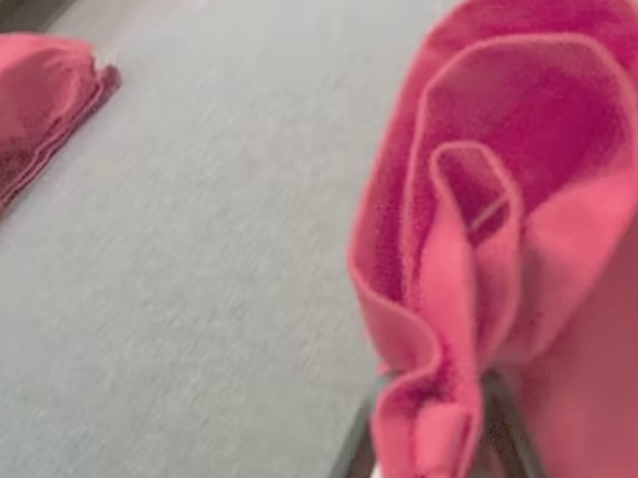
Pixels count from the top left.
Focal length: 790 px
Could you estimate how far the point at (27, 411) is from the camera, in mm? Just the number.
350

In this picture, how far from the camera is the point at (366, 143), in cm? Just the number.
34

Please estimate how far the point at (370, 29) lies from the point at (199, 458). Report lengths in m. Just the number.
0.24

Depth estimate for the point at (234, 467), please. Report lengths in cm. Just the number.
26

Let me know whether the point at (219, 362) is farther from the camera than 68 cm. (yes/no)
no

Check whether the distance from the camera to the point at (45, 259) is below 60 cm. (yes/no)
yes

